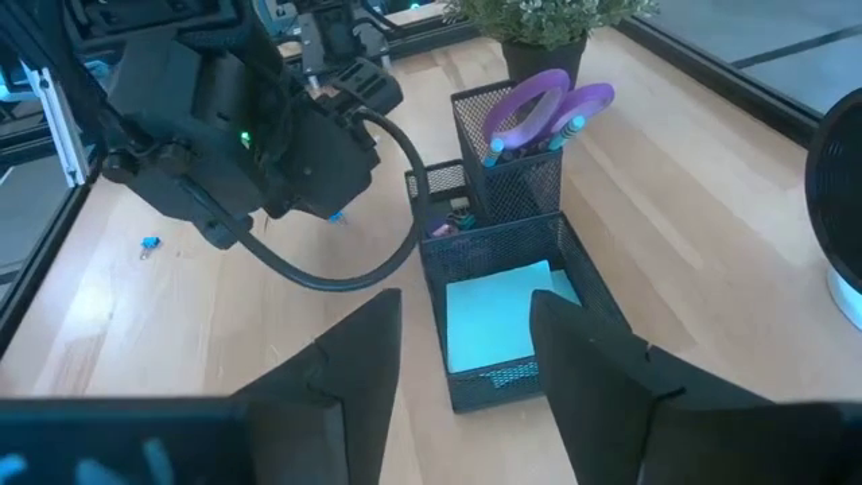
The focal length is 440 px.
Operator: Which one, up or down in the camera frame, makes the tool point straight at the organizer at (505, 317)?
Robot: down
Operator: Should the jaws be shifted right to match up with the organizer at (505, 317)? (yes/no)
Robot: yes
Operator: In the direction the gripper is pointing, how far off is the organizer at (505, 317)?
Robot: around 16.1 centimeters
